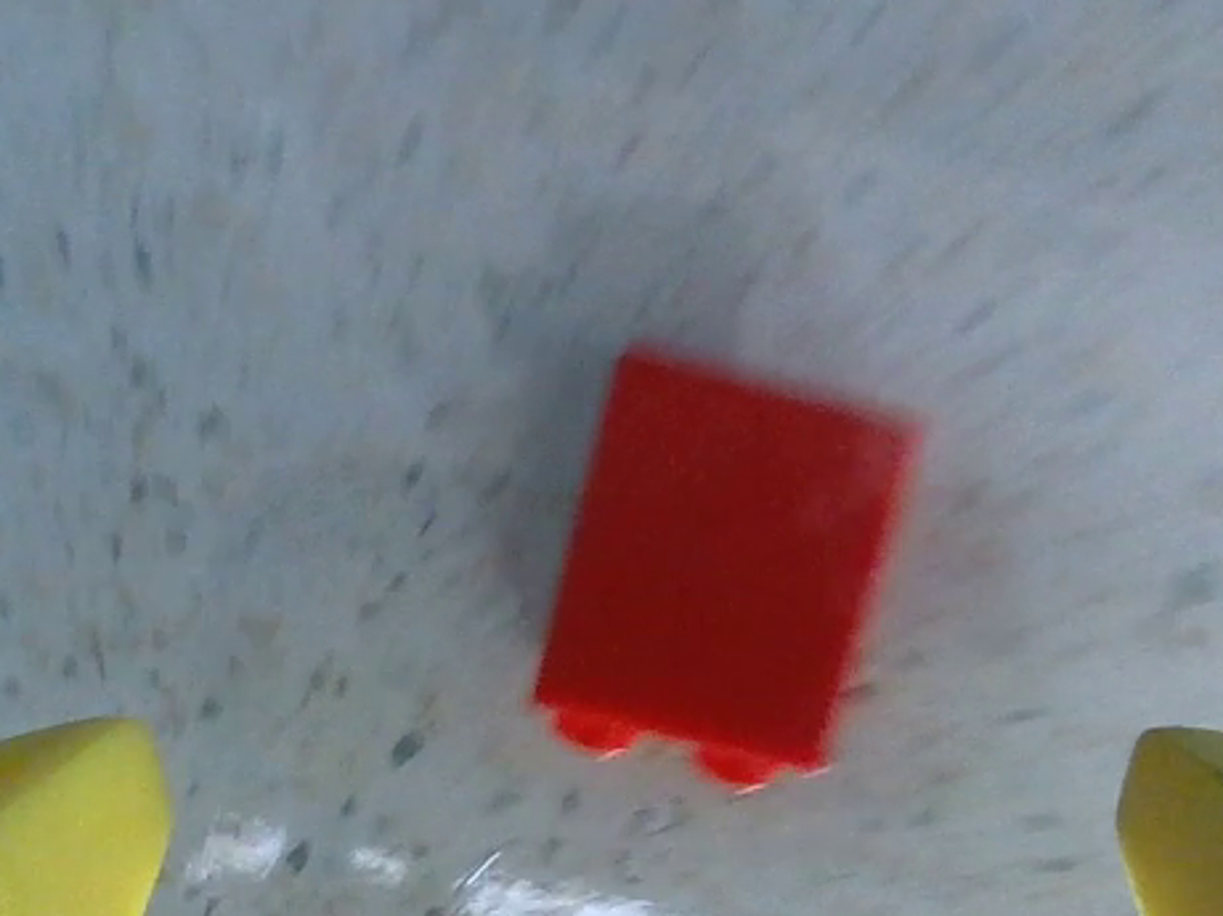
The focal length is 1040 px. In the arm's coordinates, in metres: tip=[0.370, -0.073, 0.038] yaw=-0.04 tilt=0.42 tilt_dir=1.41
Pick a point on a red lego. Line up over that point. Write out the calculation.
Red lego: at (741, 508)
Spot straight below the gripper: (634, 728)
Gap right in the picture ≈ 0.010 m
Gap up in the picture ≈ 0.022 m
Picture right, in the arm's axes = (cos(yaw), sin(yaw)) = (cos(-0.04), sin(-0.04)) = (0.999, -0.040)
Picture up, in the arm's axes = (-sin(yaw), cos(yaw)) = (0.040, 0.999)
Move = gap right × picture right + gap up × picture up = 0.010 × (0.999, -0.040) + 0.022 × (0.040, 0.999) = (0.011, 0.022) m
Target = tip + move = (0.370, -0.073) + (0.011, 0.022) = (0.381, -0.051) m
Length of the move = √(0.011² + 0.022²) = 0.025 m
Lined up to begin with (within 0.02 m)? 0.025 ≥ 0.02, so no
